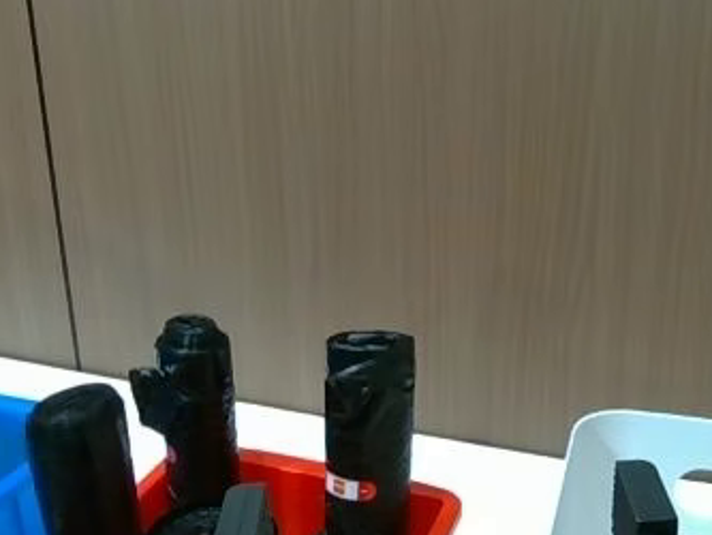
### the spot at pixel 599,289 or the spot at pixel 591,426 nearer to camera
the spot at pixel 591,426

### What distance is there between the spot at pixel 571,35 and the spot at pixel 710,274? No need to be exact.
0.18 metres

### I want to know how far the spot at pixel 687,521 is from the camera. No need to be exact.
0.46 metres

